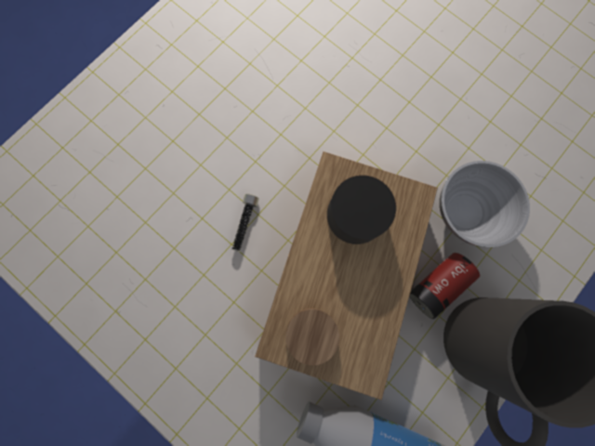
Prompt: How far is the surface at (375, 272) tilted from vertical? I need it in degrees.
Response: 90

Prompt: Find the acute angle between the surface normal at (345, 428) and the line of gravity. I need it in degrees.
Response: 42

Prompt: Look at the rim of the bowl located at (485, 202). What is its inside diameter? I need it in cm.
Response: 7.8

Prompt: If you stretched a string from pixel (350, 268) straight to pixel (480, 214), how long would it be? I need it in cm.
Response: 16.1

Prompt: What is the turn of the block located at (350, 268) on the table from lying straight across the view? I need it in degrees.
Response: 72

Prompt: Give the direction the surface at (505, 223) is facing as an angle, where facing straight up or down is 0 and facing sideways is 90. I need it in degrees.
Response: 61

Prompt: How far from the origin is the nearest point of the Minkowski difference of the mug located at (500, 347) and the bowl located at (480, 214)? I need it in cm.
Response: 4.6

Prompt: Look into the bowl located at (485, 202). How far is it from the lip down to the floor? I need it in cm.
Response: 4.0

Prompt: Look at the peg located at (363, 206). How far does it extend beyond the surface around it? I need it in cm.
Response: 3.6

